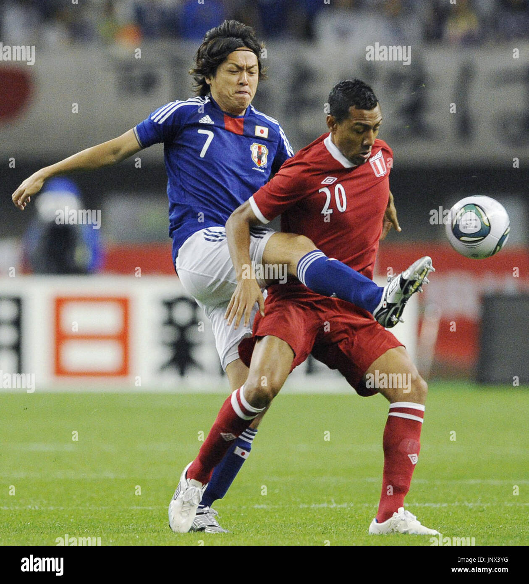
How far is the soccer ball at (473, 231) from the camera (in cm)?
460.2
